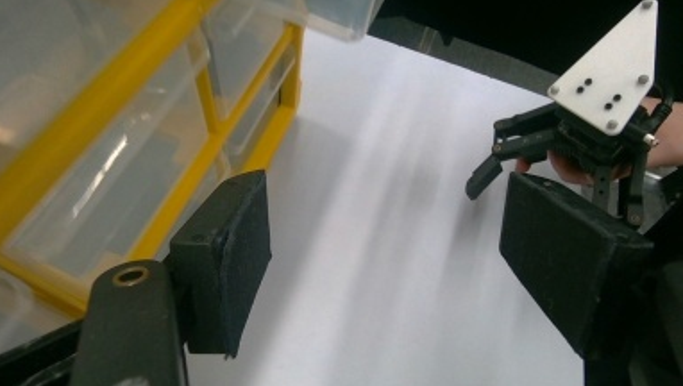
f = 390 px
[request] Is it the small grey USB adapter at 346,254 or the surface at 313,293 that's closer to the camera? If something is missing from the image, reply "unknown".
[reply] unknown
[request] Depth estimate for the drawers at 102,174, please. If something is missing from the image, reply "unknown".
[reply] Roughly 14.9 centimetres.
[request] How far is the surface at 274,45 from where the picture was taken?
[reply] Roughly 28.8 centimetres.
